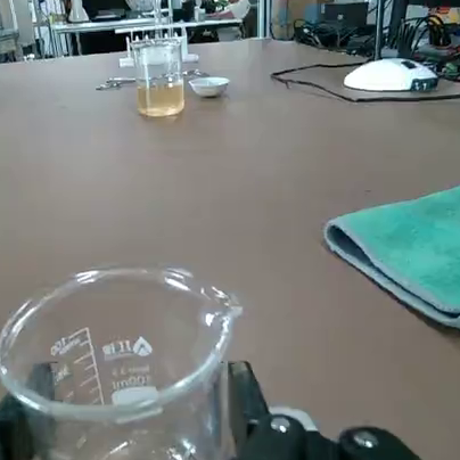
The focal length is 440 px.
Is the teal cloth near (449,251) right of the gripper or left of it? Easy: right.
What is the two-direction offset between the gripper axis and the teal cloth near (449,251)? It's 16.3 centimeters to the right and 2.8 centimeters up.
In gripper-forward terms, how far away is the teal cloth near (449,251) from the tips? Approx. 8.7 centimeters.
